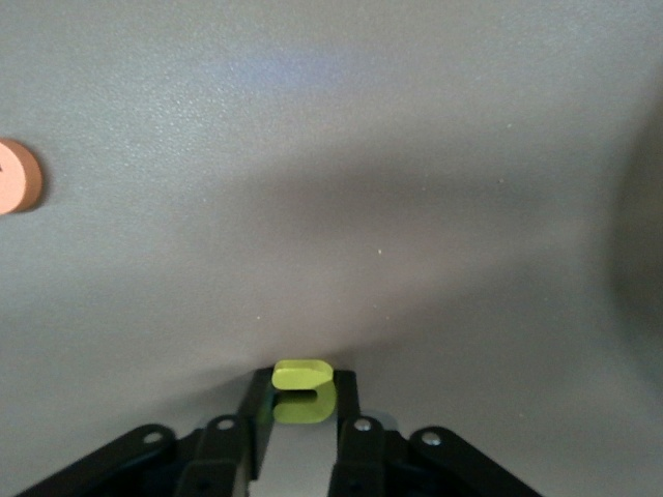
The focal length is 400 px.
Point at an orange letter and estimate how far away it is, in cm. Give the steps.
Position in the image: (16, 176)
Endpoints: (22, 144), (22, 211)
Apparent size = 211 − 144 = 67 px
Real size ≈ 2.3 cm
Depth = focal length × real size / apparent size = 400 × 2.3 / 67 = 13.7 cm
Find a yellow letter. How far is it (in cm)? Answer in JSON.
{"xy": [304, 393], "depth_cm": 15.5}
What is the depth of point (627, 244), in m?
0.147
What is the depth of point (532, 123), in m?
0.138
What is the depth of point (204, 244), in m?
0.145
